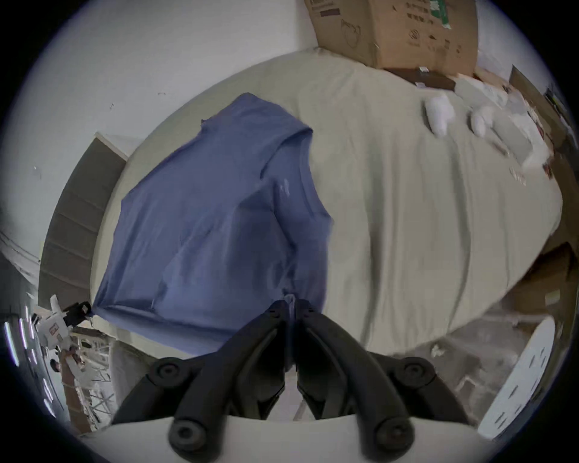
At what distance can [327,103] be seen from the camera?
10.98 inches

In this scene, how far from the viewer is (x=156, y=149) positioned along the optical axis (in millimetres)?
524

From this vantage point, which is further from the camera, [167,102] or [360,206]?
[167,102]

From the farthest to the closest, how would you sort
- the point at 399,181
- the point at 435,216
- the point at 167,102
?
1. the point at 167,102
2. the point at 399,181
3. the point at 435,216

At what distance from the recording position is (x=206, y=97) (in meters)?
0.577

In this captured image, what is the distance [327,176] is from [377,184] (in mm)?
66

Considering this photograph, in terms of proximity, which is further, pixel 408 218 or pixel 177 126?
pixel 177 126

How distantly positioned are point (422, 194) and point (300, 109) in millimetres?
276

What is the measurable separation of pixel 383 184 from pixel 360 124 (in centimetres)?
13.2

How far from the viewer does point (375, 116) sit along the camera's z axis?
23.5 cm

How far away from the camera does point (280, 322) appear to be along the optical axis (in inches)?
3.21

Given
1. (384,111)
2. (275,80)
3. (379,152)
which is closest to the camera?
(379,152)

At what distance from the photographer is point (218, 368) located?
45mm

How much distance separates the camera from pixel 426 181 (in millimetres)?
172

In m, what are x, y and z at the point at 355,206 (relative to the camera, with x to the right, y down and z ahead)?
(0.078, -0.030, 0.192)

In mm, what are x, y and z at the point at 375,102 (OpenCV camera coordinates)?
(171, -258, 250)

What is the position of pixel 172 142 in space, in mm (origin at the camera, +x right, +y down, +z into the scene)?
(-411, -314, 460)

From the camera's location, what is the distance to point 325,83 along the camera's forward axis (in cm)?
31.9

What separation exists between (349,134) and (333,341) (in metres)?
0.274

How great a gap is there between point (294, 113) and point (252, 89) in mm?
286

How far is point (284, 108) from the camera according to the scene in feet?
1.010

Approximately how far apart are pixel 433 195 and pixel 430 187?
1.2 cm

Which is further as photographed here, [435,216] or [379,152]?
[379,152]
